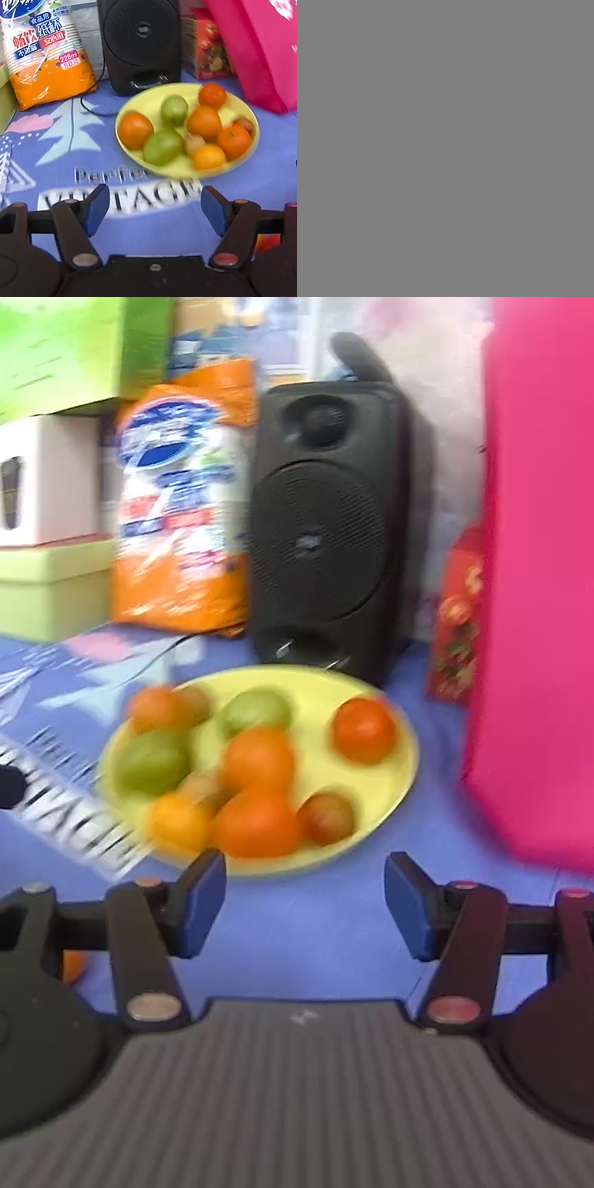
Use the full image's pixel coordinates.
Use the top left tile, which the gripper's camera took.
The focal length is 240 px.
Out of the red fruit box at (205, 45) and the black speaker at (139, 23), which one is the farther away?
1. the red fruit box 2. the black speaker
1

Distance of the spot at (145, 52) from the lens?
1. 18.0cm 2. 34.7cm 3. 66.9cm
2

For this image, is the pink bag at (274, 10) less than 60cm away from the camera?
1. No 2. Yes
2

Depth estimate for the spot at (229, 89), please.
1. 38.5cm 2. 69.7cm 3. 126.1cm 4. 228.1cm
1

